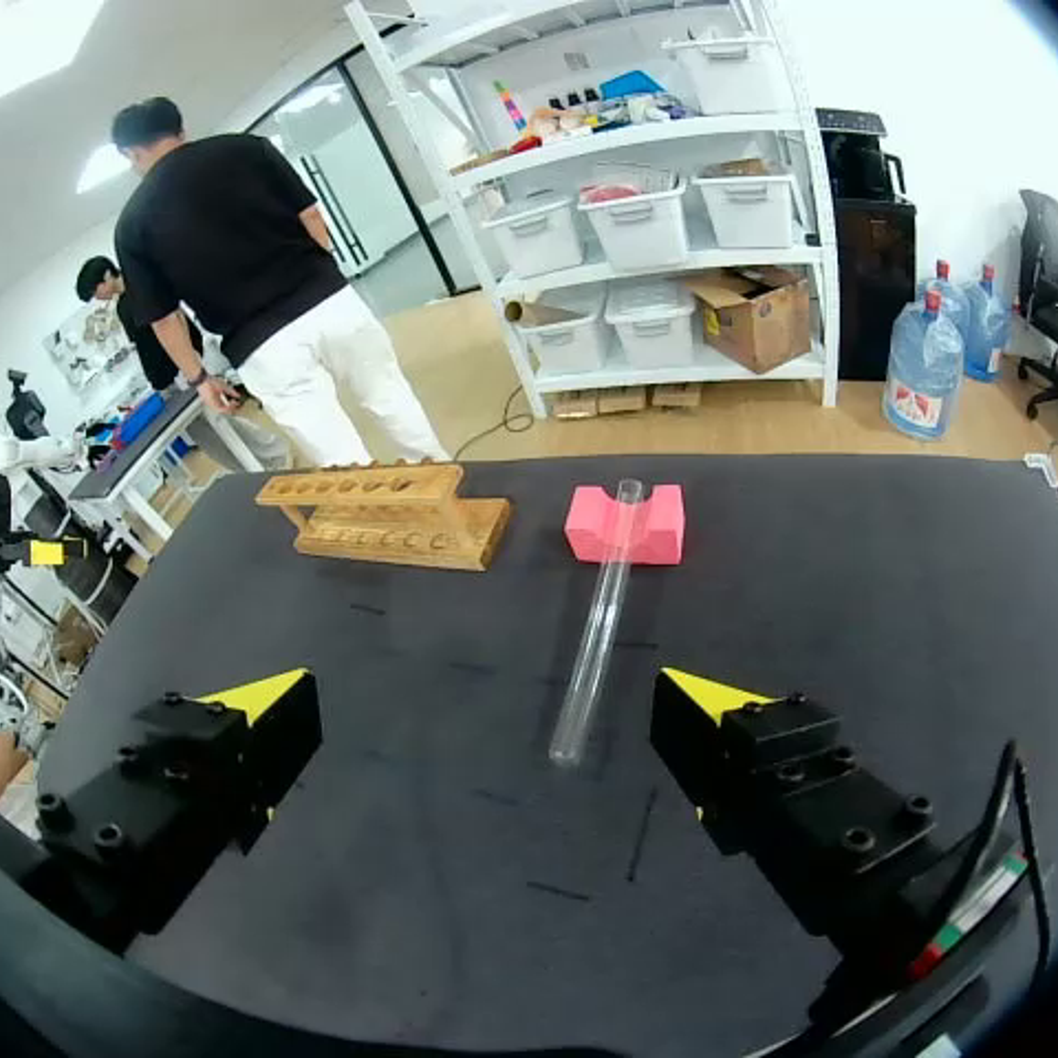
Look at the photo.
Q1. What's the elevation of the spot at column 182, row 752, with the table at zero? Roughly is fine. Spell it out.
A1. Twenty-three centimetres.

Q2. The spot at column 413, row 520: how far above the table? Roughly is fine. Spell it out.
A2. Two centimetres.

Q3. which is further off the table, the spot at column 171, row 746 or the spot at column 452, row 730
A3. The spot at column 171, row 746.

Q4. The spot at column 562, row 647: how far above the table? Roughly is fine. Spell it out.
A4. Zero centimetres.

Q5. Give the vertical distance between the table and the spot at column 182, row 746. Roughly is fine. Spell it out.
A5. Twenty-three centimetres.

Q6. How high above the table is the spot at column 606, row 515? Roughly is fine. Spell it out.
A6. Three centimetres.

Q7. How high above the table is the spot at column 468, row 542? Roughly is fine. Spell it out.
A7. Two centimetres.

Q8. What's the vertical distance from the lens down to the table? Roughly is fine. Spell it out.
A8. Twenty-seven centimetres.

